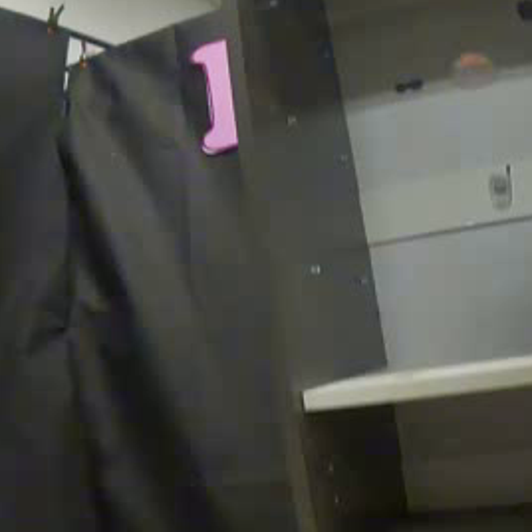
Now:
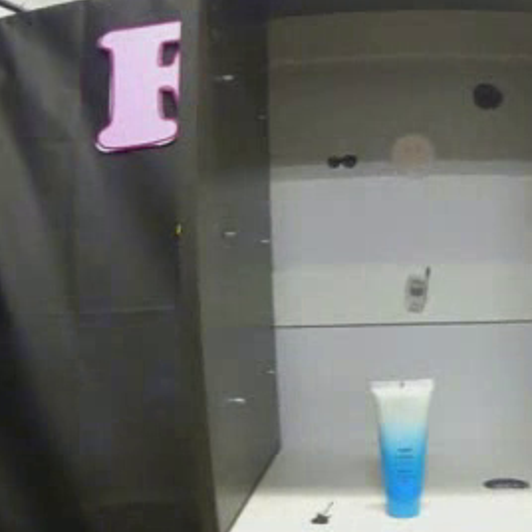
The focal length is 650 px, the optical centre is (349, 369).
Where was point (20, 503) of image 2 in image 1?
[149, 484]
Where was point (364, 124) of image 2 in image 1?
[423, 52]
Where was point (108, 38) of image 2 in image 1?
[198, 54]
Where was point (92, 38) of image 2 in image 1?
[184, 56]
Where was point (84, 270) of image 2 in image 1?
[202, 256]
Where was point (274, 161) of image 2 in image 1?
[346, 98]
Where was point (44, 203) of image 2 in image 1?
[158, 204]
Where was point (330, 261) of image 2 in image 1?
[412, 176]
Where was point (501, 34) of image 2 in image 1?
out of view
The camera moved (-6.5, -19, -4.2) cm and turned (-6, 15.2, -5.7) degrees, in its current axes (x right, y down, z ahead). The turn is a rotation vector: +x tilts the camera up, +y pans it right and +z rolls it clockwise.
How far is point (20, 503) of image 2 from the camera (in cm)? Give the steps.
Same point in image 1: (149, 484)
Lens distortion: too large to triangulate
Depth by eye ≈ 98.8 cm
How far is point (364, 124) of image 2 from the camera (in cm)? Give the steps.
Same point in image 1: (423, 52)
Lens distortion: too large to triangulate
Depth by eye ≈ 71.2 cm
